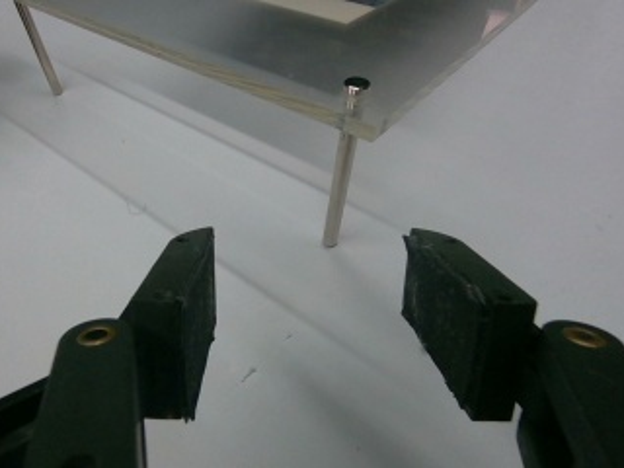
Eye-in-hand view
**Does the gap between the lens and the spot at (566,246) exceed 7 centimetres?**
Yes.

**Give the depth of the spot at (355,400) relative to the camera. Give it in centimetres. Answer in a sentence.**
Seen from the camera, the spot at (355,400) lies at a depth of 14.0 centimetres.

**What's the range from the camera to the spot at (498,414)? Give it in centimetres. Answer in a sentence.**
Measured from the camera, the spot at (498,414) is 7.8 centimetres away.

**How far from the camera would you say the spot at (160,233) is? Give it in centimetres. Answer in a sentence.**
From the viewpoint of this photo, the spot at (160,233) is 18.6 centimetres away.

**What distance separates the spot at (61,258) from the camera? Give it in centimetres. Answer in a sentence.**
The spot at (61,258) appears at a camera distance of 18.1 centimetres.

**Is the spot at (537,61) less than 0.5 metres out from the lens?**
Yes.

